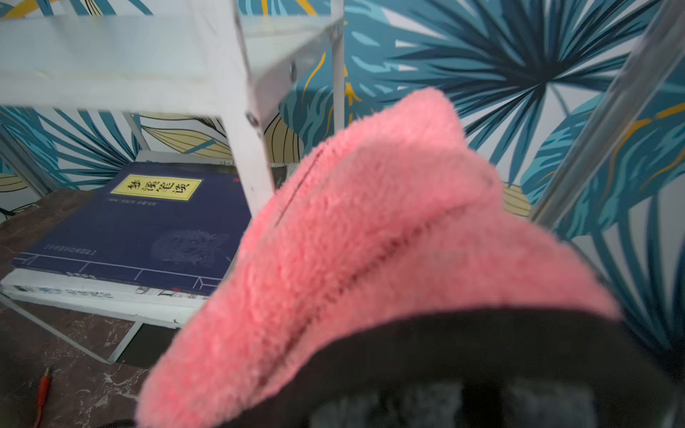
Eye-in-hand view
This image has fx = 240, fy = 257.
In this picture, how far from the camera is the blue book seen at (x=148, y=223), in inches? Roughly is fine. 9 inches.
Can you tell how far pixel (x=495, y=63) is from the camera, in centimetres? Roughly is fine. 37 centimetres.
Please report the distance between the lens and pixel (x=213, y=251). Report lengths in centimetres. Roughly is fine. 21 centimetres.
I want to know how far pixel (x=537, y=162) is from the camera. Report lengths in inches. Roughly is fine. 17 inches.
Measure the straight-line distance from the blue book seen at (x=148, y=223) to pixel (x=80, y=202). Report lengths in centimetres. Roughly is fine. 58 centimetres.
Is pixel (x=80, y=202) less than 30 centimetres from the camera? No.
